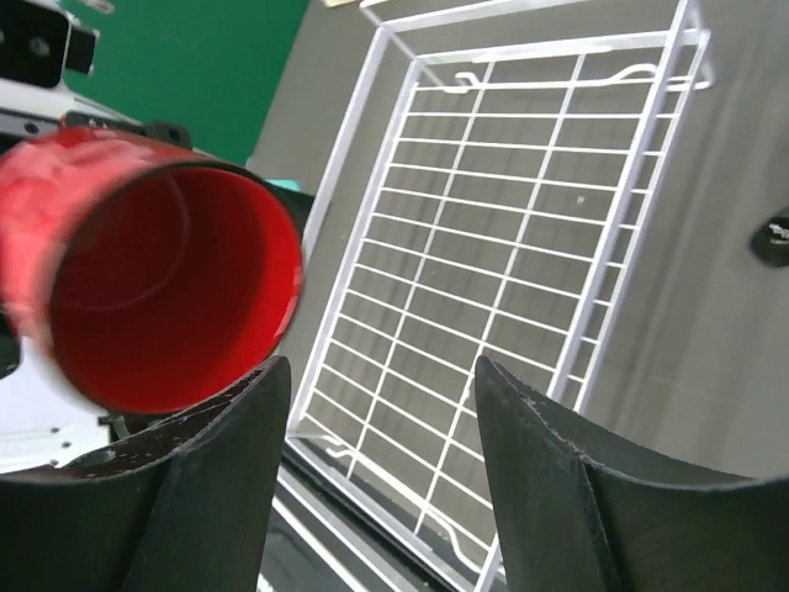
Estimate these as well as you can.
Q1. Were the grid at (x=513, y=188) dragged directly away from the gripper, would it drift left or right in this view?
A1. right

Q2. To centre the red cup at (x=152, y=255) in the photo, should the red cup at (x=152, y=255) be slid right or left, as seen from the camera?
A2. right

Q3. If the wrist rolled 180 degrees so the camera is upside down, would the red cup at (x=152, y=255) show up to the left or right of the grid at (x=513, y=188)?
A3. right

